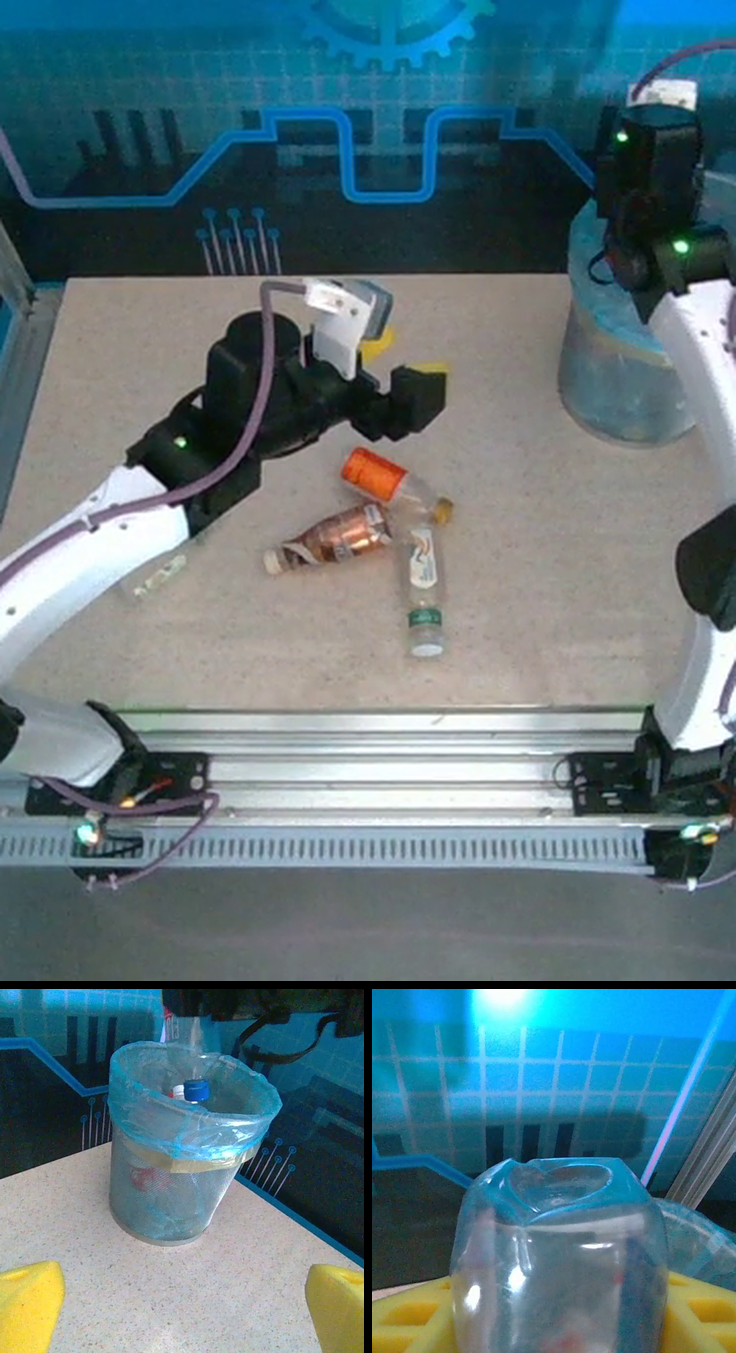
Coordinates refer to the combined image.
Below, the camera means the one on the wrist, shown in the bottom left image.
Is the bin at [165, 1186] right of the gripper or left of it?
Answer:
Left, as far as I can tell.
Question for the scene: gripper goes 6.6 inches ahead in its facing direction — is the bin at [165, 1186] still beyond it? Reply YES or NO.
Answer:
YES
